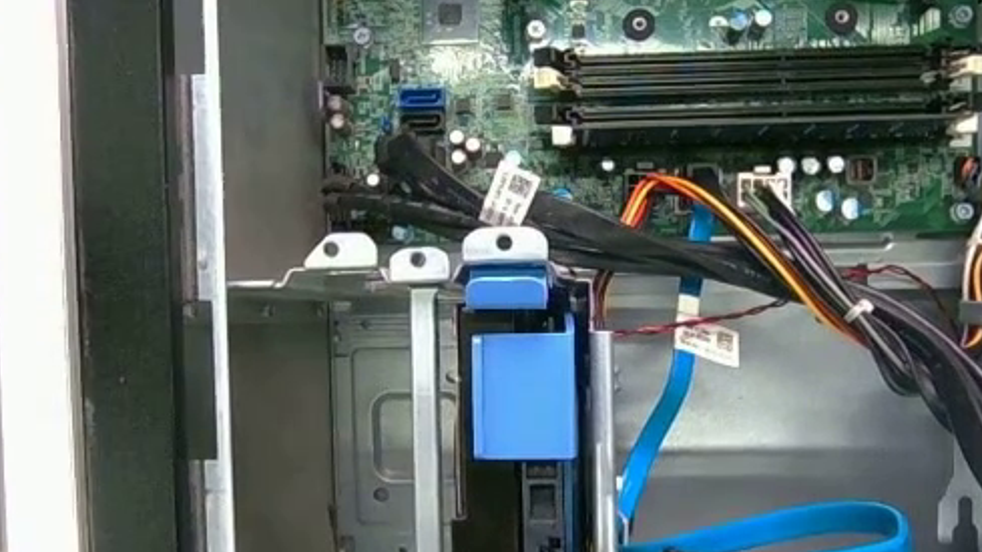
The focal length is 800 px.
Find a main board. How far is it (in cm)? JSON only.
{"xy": [667, 7], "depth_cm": 30.0}
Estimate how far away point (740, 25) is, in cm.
29.4
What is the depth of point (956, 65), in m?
0.280
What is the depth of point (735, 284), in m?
0.253
